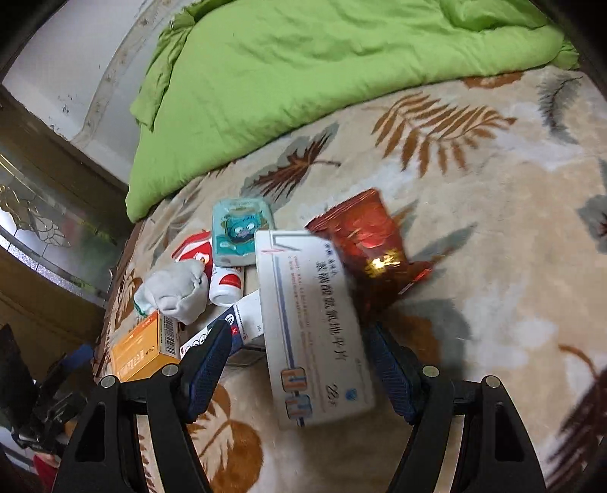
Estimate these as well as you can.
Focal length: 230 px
Could you tell me how far apart point (195,433) and point (212,352) really are?
[A] 12.0 inches
[B] 1.3 inches
[C] 2.7 inches
[D] 5.7 inches
D
Could you tell me how far apart point (244,94) and point (270,219) really are?
[A] 10.0 inches
[B] 15.8 inches
A
Could you tell me how far apart point (375,381) and point (250,406) really are?
[A] 5.8 inches
[B] 9.0 inches
[C] 3.7 inches
C
Give me the depth of point (378,75).
[A] 11.8 inches
[B] 8.3 inches
[C] 16.8 inches
B
